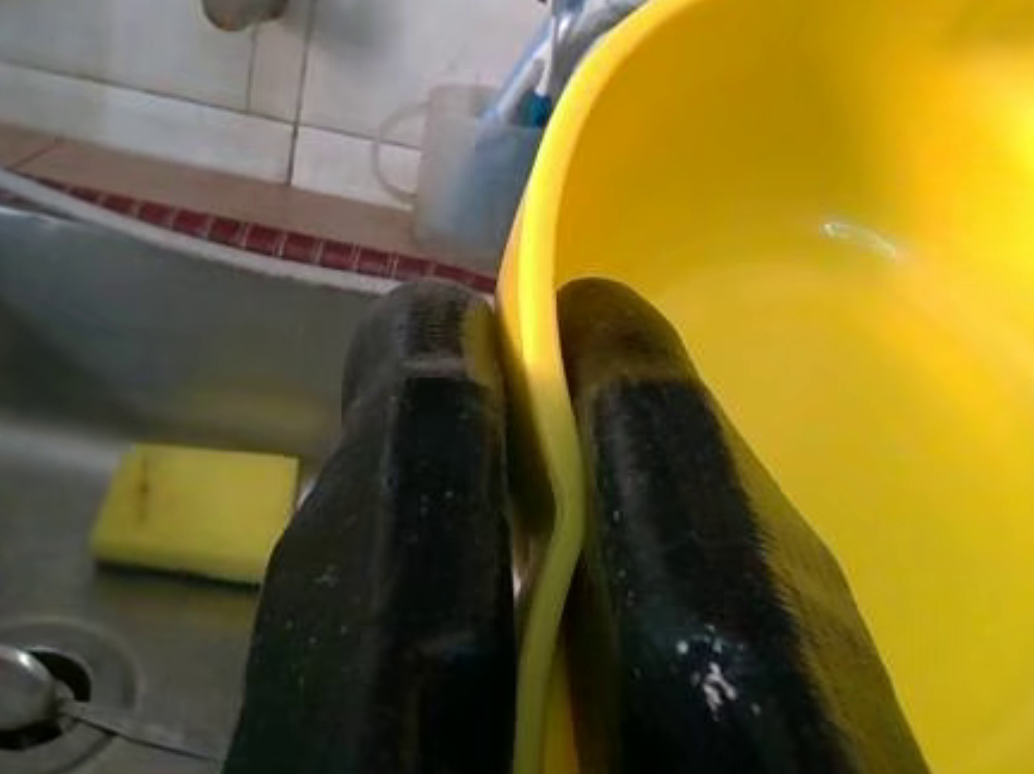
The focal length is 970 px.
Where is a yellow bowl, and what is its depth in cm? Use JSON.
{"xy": [896, 177], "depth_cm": 15.1}
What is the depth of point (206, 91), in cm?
53.7
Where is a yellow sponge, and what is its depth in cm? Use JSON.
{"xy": [185, 507], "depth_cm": 48.5}
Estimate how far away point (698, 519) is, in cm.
6.2
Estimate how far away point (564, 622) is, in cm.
7.0
